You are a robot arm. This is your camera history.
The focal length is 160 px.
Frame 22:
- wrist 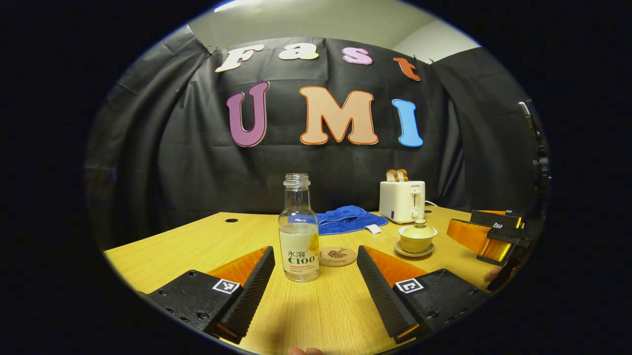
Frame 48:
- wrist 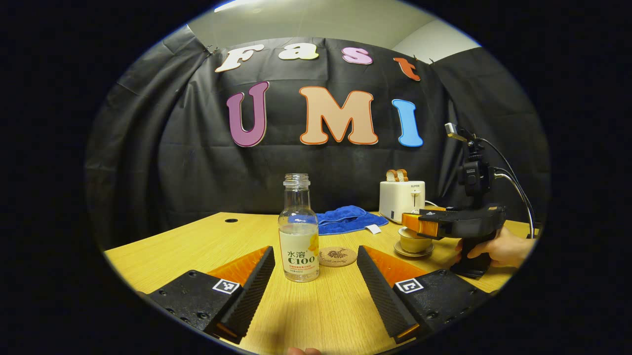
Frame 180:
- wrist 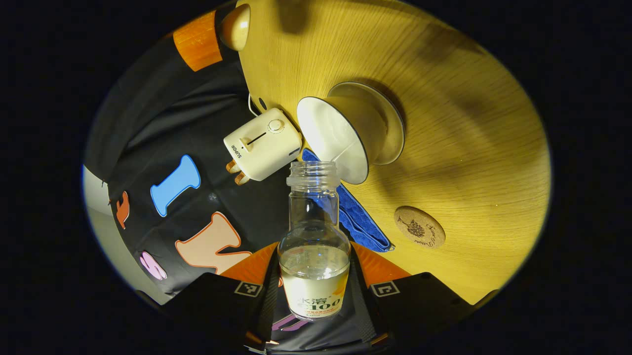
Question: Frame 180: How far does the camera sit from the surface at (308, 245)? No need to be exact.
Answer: 0.10m

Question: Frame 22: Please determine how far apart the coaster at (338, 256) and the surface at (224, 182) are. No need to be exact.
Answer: 0.59m

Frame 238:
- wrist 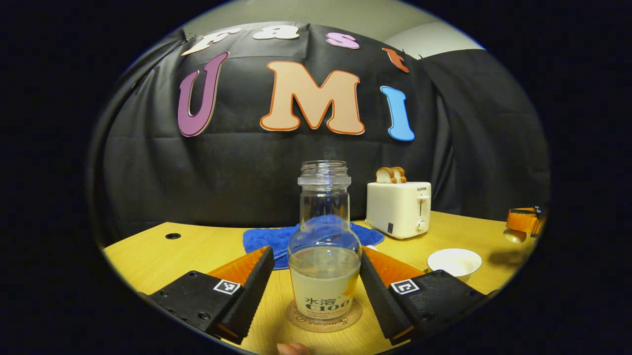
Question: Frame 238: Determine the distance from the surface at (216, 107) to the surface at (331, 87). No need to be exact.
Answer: 0.38m

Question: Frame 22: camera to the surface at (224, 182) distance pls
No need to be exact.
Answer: 0.62m

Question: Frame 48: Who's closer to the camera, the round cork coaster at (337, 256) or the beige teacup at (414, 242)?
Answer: the beige teacup

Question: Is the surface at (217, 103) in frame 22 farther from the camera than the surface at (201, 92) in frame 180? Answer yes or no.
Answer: yes

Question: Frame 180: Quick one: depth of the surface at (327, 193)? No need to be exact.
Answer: 0.11m

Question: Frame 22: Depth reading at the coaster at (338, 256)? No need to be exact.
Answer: 0.29m

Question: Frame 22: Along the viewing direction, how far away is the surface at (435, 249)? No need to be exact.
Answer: 0.25m

